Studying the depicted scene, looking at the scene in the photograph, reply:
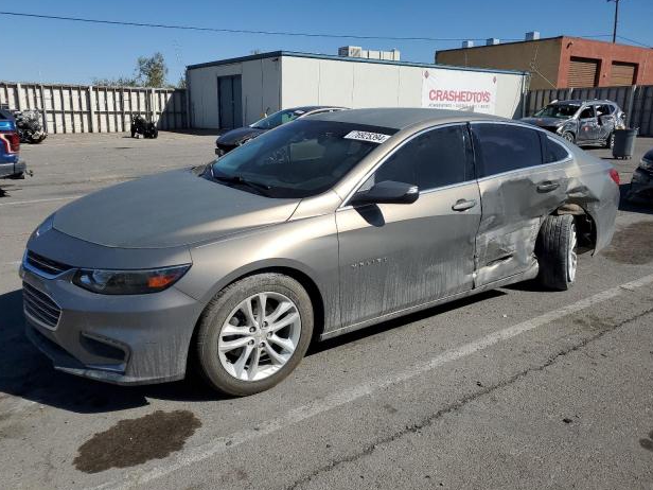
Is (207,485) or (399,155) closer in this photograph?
(207,485)

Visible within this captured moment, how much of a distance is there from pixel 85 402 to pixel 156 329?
76 centimetres

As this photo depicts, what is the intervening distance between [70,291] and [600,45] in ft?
148

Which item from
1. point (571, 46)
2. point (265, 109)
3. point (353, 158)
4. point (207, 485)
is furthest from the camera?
point (571, 46)

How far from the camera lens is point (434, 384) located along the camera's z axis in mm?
3522

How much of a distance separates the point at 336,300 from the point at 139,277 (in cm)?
121

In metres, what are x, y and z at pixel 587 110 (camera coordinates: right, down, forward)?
(9.76, -5.01, 21.33)

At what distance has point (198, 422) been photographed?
10.0 ft

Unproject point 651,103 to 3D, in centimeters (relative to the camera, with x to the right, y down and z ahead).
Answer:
(1816, -791, 3192)

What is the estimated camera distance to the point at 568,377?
3.65 metres

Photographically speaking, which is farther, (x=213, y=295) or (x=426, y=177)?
(x=426, y=177)

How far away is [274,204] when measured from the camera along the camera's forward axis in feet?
11.2

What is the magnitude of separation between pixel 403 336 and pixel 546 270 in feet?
5.54

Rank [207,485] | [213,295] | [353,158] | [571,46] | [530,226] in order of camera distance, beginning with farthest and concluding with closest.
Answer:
[571,46] → [530,226] → [353,158] → [213,295] → [207,485]

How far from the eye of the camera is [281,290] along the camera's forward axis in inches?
129

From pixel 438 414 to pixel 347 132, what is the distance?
6.83 ft

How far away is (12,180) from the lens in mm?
12328

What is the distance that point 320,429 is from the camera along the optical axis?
3018 mm

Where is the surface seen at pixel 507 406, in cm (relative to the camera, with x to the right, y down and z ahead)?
(104, 93, 327)

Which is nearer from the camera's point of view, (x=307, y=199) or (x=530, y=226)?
(x=307, y=199)

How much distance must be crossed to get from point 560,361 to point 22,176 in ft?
31.2

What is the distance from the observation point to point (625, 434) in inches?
119

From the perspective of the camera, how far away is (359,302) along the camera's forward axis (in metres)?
3.66
